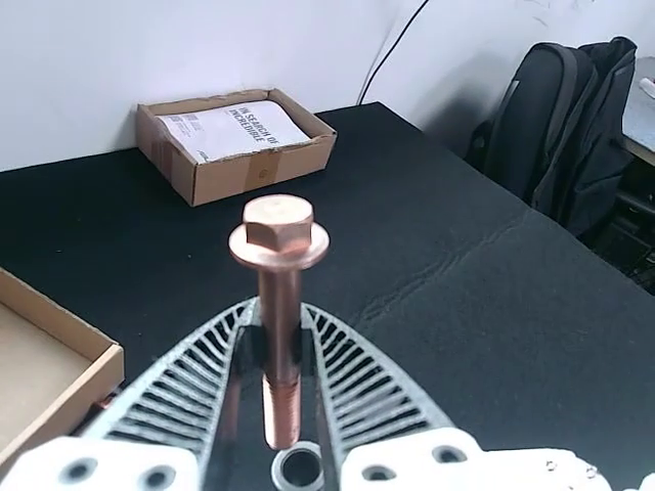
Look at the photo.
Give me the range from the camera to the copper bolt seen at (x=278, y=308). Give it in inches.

4.5

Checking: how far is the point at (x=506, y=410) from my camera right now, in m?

0.395

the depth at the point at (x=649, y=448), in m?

0.414

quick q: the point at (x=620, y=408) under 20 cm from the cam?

nope

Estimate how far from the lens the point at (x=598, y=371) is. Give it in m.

0.470

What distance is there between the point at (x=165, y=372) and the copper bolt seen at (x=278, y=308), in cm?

3.0

